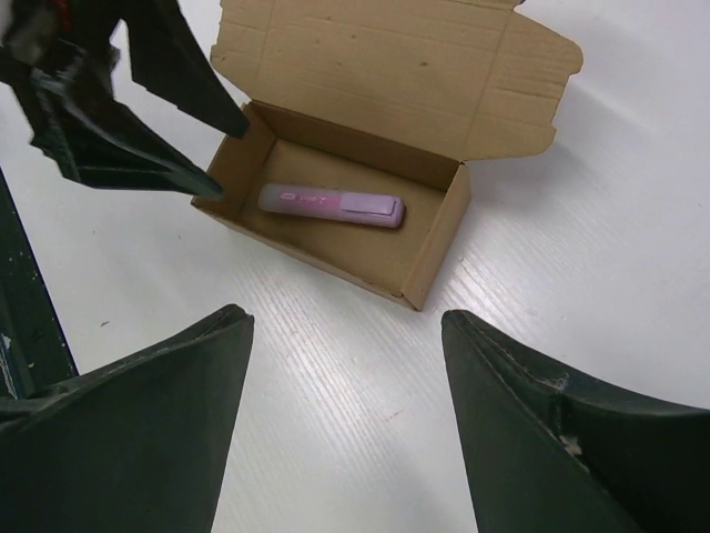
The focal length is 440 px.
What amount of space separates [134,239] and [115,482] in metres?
0.377

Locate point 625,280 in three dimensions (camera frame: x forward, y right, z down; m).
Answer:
(0.270, 0.171, 0.011)

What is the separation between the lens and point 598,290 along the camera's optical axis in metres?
0.273

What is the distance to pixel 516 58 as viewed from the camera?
0.243 meters

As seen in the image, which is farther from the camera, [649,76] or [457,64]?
[649,76]

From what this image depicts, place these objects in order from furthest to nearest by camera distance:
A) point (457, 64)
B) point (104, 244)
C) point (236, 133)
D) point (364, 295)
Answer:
point (104, 244), point (364, 295), point (236, 133), point (457, 64)

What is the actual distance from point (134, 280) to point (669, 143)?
42.7 cm

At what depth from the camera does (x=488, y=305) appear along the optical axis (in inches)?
11.47

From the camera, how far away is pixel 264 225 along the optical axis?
359mm

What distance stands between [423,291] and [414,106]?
11.9 cm

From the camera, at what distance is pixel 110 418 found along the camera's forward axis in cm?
6.4

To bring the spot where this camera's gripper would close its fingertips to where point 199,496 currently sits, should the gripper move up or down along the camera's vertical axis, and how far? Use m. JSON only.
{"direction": "down", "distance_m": 0.037}

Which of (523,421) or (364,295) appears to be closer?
(523,421)

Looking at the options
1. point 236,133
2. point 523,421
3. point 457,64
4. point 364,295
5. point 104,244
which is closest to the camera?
point 523,421

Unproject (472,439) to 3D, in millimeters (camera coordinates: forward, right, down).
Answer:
(115, 32, 47)

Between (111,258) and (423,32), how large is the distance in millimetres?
331

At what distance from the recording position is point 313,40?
11.92 inches

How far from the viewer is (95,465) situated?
6.1cm

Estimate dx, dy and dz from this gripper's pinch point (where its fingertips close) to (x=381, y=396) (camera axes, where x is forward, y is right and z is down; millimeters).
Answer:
(148, 22, 73)

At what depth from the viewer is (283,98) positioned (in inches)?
12.58

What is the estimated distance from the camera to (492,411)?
0.100 m

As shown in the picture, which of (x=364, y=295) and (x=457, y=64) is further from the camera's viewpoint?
(x=364, y=295)

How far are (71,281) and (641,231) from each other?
47.3cm

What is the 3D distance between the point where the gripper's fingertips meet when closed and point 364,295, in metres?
0.171

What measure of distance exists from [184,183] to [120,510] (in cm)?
21.9

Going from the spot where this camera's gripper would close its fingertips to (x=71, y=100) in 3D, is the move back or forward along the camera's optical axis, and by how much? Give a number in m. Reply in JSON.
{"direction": "forward", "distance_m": 0.032}

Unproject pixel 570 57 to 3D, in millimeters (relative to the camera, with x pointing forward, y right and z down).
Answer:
(227, 115, -108)
